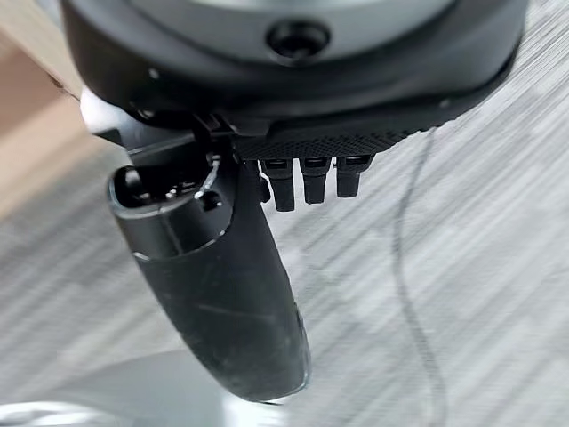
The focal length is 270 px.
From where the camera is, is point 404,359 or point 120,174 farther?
point 404,359

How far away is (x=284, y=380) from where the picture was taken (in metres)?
0.106

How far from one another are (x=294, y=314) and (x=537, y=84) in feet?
2.917

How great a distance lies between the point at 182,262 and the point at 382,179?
1.980 feet

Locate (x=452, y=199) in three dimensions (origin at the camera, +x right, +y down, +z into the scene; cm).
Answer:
(37.3, -4.9, 59.4)

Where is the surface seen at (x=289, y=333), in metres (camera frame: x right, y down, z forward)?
(0.002, 0.040, 0.097)

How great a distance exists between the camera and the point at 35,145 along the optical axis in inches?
22.30

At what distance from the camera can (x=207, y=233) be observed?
0.220 ft

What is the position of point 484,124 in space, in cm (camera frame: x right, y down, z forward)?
(46.8, -22.8, 62.6)

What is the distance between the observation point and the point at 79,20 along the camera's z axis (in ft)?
0.139

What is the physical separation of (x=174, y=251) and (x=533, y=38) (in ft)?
3.295

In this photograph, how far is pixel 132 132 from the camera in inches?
2.45

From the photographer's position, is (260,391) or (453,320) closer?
(260,391)

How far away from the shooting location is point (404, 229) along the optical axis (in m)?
0.583

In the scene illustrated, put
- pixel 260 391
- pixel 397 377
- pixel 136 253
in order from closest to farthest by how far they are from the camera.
pixel 136 253
pixel 260 391
pixel 397 377

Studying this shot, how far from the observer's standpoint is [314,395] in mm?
528

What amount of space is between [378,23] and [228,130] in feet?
0.118

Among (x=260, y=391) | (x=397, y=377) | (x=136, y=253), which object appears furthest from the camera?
(x=397, y=377)

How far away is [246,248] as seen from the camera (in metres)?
0.075

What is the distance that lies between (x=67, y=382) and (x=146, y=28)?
2.493ft

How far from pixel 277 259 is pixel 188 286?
29mm

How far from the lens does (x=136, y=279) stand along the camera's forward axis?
0.588 metres

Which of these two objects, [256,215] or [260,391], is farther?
[260,391]
